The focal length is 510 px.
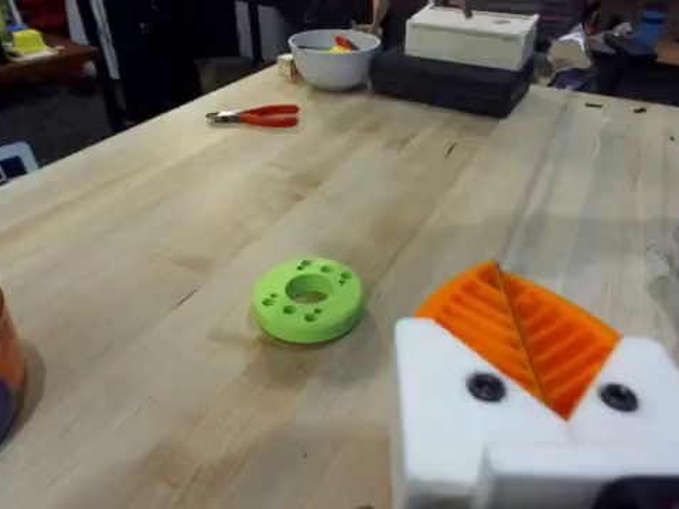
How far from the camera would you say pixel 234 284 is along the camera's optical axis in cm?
45.4

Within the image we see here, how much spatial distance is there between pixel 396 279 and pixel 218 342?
0.162 m

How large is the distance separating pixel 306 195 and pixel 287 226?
6.6 cm

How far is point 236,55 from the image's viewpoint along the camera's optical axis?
2769mm

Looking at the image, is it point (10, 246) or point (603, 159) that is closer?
point (10, 246)

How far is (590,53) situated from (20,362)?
5.625 feet

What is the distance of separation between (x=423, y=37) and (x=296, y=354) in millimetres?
621

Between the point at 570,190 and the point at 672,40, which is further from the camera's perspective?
the point at 672,40

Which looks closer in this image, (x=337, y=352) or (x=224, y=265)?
(x=337, y=352)

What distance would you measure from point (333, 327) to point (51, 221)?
338mm

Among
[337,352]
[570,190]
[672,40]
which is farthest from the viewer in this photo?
[672,40]

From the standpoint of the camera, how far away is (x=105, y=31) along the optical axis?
2.666m

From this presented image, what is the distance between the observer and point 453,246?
0.498 meters

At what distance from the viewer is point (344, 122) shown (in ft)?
2.499

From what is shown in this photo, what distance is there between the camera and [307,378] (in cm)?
36.7

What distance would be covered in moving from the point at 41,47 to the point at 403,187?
4.338 feet

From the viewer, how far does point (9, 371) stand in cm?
32.4

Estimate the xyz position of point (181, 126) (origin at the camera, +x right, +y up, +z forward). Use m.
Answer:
(-0.222, 0.181, 0.747)

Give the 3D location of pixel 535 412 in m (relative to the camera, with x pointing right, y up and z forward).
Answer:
(0.040, -0.032, 0.102)

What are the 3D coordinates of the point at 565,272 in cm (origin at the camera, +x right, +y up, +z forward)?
(20.8, -1.6, 46.3)

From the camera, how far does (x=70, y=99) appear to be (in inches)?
139.36

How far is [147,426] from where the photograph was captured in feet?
1.108

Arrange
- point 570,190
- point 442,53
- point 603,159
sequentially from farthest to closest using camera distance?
1. point 442,53
2. point 603,159
3. point 570,190
